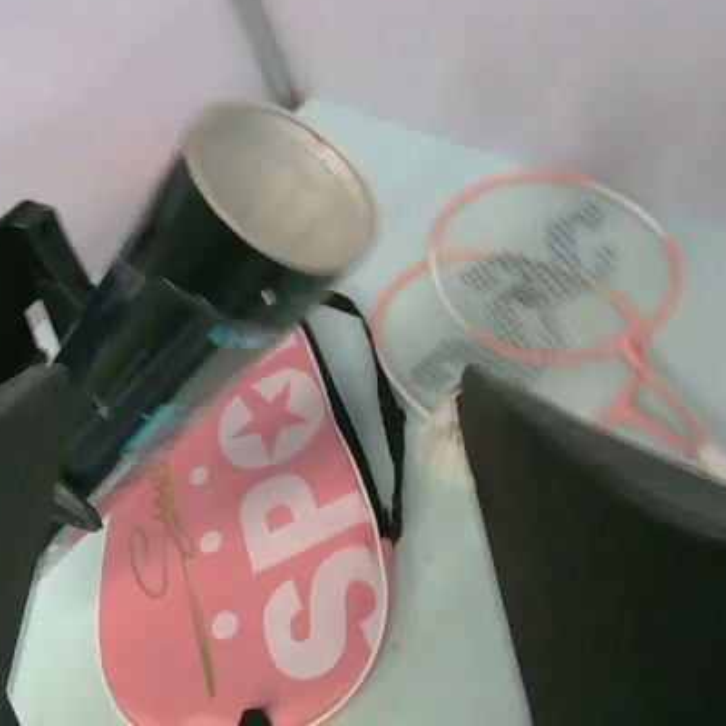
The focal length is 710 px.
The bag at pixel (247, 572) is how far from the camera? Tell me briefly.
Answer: Approximately 21.6 inches.
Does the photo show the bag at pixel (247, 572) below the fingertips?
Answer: Yes.
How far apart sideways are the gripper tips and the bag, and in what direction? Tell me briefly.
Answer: About 0.6 inches to the left.
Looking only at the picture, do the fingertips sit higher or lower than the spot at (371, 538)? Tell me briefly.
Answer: In the picture, the fingertips appear higher than the spot at (371, 538).
